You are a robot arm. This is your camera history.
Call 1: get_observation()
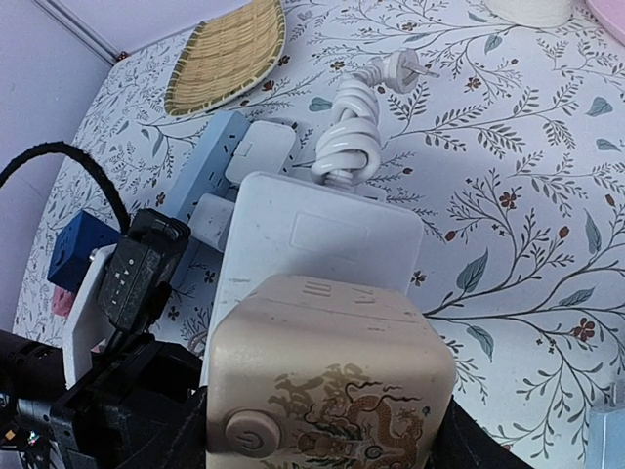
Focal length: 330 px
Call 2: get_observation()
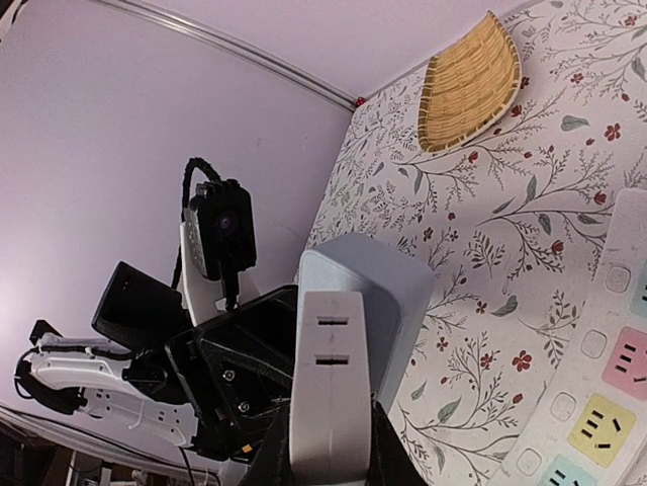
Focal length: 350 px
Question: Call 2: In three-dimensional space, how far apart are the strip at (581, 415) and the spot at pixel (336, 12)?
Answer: About 66.4 cm apart.

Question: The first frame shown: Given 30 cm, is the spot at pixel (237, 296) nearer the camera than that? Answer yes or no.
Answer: Yes

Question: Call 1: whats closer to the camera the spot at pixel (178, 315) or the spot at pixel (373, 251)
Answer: Should be the spot at pixel (373, 251).

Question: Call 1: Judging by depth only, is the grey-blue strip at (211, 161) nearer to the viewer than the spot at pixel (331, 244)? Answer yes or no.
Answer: No

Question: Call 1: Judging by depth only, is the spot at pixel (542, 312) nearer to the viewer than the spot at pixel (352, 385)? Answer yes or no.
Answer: No

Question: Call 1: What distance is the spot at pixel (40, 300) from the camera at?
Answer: Estimated at 42.0 cm.

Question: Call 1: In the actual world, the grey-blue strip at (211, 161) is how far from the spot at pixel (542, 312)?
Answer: Around 28.6 cm.

